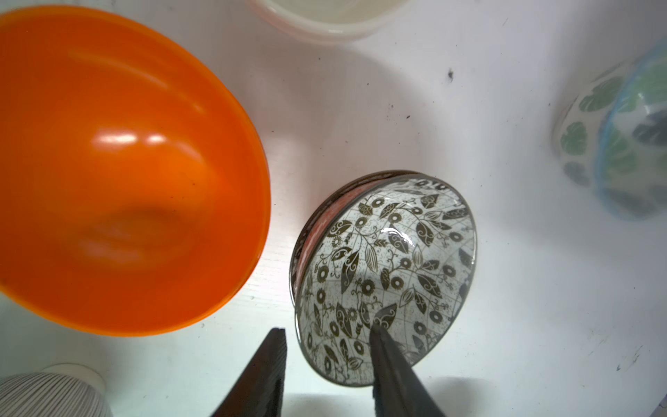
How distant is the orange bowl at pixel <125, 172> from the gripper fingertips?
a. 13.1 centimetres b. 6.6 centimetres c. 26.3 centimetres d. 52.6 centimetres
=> a. 13.1 centimetres
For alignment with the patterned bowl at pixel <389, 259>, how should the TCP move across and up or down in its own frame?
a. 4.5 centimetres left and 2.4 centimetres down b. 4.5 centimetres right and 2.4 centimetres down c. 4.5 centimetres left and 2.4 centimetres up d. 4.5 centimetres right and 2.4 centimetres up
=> b. 4.5 centimetres right and 2.4 centimetres down
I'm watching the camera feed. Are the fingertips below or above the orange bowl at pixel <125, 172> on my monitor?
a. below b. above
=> a. below
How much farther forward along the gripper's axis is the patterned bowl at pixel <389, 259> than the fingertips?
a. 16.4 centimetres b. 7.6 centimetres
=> b. 7.6 centimetres
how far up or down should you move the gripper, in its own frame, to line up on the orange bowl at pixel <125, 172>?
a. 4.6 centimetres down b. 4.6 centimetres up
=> b. 4.6 centimetres up
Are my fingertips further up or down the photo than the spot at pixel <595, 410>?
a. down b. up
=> b. up
